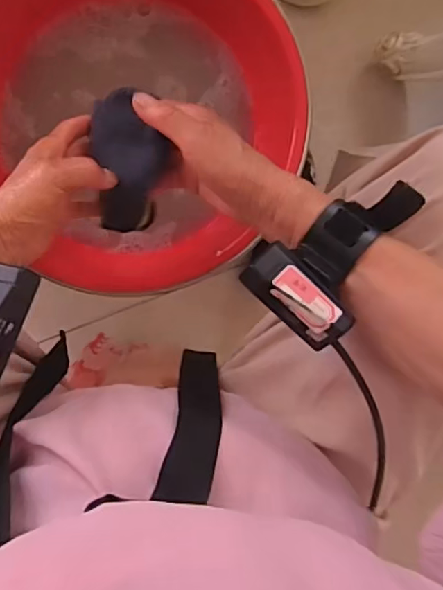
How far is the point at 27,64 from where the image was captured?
1.795 feet

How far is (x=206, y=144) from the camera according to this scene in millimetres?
364

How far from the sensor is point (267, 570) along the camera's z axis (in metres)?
0.245

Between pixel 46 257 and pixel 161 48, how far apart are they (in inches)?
10.21

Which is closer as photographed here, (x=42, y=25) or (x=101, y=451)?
(x=101, y=451)

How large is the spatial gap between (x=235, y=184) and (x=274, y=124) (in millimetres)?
215

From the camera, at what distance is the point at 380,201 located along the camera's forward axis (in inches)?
14.40

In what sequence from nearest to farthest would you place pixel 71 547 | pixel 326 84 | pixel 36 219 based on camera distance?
1. pixel 71 547
2. pixel 36 219
3. pixel 326 84

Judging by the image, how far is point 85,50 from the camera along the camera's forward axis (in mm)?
557

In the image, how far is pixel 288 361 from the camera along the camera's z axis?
1.449 feet

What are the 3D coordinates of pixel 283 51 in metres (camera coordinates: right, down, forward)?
(0.062, -0.246, 0.535)

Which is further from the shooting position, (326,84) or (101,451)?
(326,84)

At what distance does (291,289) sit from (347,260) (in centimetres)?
4.4

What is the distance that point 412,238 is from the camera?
0.382 m

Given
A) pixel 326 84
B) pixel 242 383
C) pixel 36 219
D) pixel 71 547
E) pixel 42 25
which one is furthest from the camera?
pixel 326 84

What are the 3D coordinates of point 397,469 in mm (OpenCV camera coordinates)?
(131, 128, 463)

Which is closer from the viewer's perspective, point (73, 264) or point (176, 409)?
point (176, 409)

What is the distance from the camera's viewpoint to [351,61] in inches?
32.32

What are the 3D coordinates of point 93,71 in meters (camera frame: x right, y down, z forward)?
(-0.139, -0.244, 0.562)

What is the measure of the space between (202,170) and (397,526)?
0.339 m

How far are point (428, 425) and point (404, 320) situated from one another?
0.393ft

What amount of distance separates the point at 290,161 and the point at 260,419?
0.262 m

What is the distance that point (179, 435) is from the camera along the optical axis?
348mm
